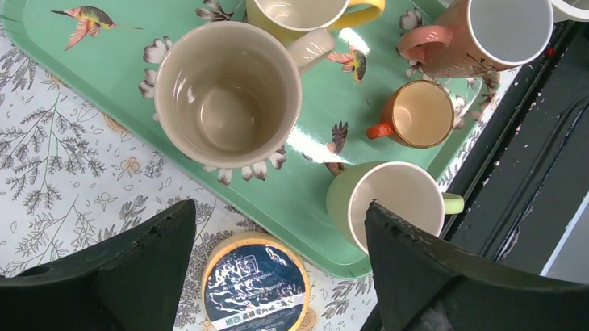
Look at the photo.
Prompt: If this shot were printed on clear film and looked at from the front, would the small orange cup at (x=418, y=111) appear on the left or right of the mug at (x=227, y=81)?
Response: right

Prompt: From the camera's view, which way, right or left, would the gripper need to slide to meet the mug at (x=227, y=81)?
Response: left

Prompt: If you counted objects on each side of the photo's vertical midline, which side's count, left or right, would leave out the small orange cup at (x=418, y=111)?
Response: left

